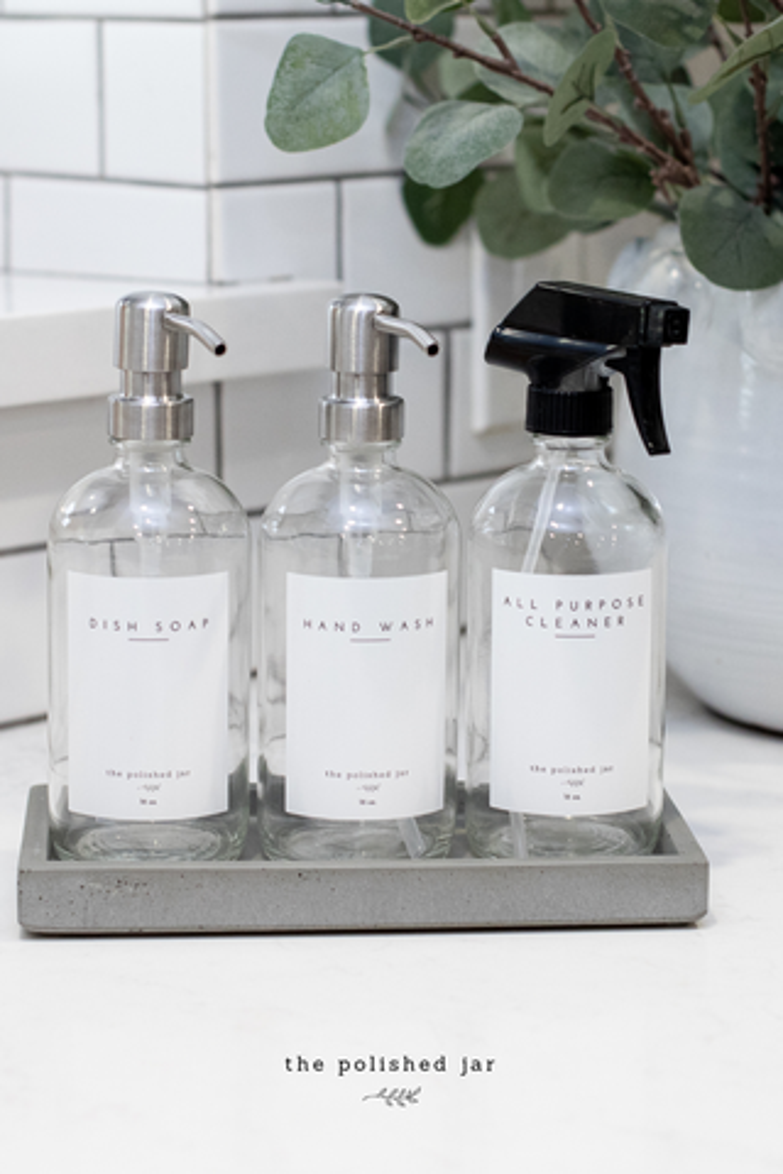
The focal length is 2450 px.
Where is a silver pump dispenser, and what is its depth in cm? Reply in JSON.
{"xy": [155, 365], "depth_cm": 95.1}
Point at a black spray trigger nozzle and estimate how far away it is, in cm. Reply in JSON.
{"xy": [588, 355], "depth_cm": 95.0}
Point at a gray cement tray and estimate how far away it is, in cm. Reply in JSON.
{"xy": [358, 891], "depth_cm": 96.6}
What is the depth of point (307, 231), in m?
1.345
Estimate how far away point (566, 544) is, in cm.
99.4
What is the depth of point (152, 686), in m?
0.970
